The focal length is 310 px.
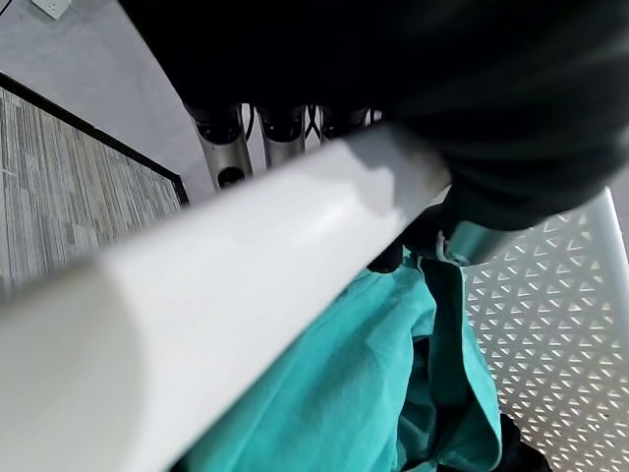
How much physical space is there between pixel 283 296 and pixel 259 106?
0.052m

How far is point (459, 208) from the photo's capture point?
0.078 m

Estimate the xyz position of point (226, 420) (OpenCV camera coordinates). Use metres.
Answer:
(-0.033, 0.058, 0.107)

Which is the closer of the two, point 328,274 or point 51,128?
point 328,274

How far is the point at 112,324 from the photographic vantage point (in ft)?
0.139

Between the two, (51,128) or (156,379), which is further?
(51,128)

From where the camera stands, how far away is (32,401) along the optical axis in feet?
0.124

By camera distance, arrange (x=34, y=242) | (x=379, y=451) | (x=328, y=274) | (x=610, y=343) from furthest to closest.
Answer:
(x=34, y=242)
(x=610, y=343)
(x=379, y=451)
(x=328, y=274)

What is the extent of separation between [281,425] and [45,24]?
138.8 centimetres

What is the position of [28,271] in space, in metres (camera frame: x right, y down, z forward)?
(-0.713, 0.045, 0.746)

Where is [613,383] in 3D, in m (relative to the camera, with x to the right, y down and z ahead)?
(0.196, 0.087, 0.205)

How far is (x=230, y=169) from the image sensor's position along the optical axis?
4.18 inches

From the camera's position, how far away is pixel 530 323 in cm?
23.1

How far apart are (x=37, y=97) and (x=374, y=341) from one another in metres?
1.464

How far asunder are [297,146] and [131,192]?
1354 millimetres

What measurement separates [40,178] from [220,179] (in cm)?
113.2

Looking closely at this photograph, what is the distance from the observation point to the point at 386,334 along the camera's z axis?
144 mm

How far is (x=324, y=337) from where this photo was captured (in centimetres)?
13.1

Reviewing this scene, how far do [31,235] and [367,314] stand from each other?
1014mm

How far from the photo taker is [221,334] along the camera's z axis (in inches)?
1.92

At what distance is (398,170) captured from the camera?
0.232ft

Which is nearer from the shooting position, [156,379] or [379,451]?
[156,379]

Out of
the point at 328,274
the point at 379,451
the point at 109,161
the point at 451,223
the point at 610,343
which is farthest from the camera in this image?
the point at 109,161
